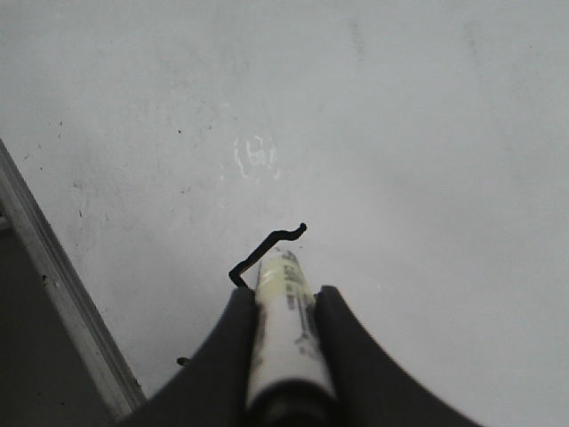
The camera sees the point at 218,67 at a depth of 229 mm.
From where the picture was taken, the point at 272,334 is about 86 mm away.
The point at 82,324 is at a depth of 229 mm.
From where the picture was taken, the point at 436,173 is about 178 mm away.
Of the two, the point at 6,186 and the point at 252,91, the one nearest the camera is the point at 252,91.
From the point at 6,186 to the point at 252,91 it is 168 mm.
